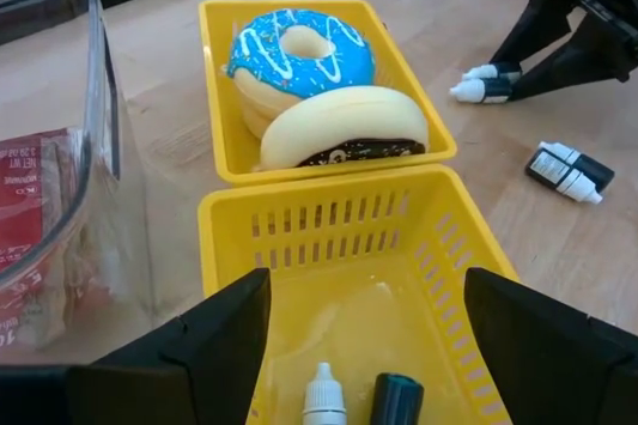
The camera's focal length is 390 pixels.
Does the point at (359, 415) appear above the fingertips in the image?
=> no
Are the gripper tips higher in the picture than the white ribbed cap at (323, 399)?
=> yes
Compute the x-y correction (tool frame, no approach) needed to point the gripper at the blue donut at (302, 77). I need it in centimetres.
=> 2.5 left / 5.4 up
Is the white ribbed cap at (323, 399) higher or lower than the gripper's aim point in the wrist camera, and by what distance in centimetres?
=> 6.3 down
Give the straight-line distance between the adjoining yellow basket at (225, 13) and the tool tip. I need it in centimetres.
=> 20.9
